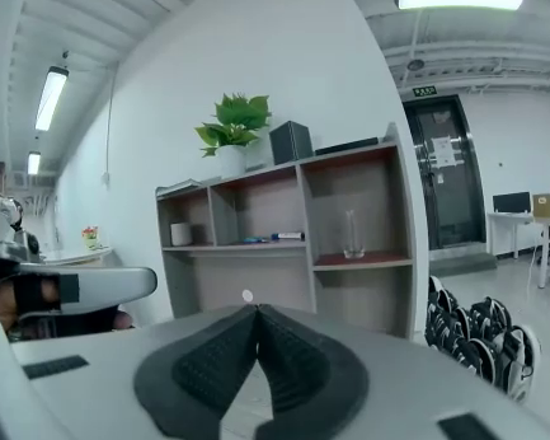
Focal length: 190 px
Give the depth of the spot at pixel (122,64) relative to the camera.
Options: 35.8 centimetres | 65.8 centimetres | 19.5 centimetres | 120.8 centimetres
120.8 centimetres
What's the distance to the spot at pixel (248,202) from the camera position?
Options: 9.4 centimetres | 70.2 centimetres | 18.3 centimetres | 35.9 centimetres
70.2 centimetres
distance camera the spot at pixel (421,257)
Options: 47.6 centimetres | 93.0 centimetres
47.6 centimetres
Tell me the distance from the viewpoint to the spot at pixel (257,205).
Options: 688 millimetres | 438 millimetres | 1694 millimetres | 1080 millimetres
688 millimetres
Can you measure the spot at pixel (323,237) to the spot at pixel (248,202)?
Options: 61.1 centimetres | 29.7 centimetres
29.7 centimetres
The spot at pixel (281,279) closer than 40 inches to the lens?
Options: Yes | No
Yes
